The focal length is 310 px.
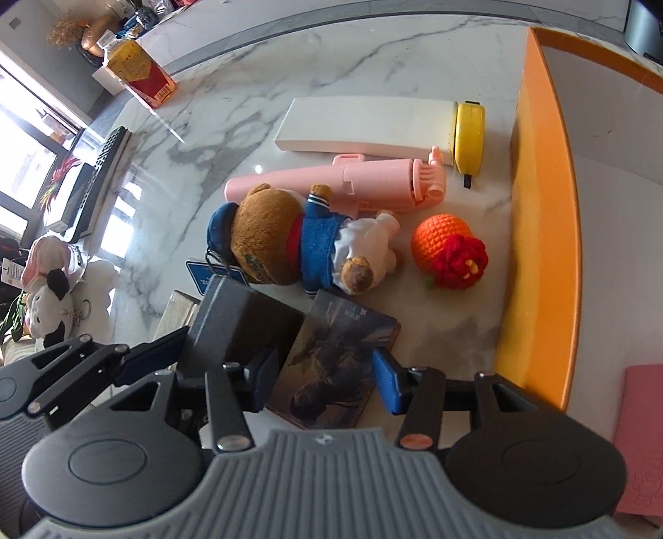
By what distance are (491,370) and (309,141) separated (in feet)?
0.730

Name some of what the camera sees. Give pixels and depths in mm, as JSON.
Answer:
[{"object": "dark picture card", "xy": [332, 365], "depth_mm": 177}]

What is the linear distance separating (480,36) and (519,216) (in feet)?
0.952

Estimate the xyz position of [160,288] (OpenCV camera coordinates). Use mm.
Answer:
(-168, 10, 280)

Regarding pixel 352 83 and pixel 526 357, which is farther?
pixel 352 83

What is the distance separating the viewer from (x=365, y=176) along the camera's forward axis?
0.640 feet

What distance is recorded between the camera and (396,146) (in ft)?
0.701

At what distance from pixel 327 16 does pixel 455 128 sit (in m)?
1.422

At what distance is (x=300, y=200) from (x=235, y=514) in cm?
18.2

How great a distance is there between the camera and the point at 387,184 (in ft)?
0.622

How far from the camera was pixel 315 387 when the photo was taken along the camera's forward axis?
0.573 feet

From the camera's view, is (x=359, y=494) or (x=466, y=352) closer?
(x=359, y=494)

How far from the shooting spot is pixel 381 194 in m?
0.194

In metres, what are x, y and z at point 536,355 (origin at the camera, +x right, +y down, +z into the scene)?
(0.082, 0.030, 0.099)

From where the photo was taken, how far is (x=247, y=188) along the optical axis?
23.2 centimetres

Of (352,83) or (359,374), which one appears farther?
(352,83)

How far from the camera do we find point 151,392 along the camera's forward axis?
7.4 cm

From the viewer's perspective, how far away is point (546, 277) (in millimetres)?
104
